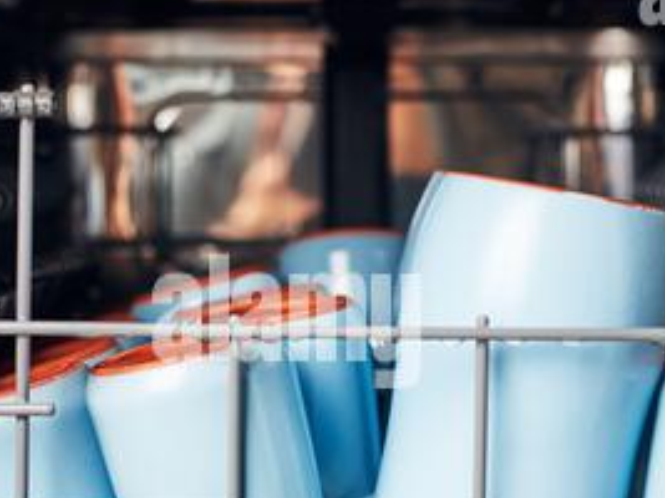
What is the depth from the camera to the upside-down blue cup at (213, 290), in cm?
85.7
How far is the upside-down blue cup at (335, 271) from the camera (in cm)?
98.7
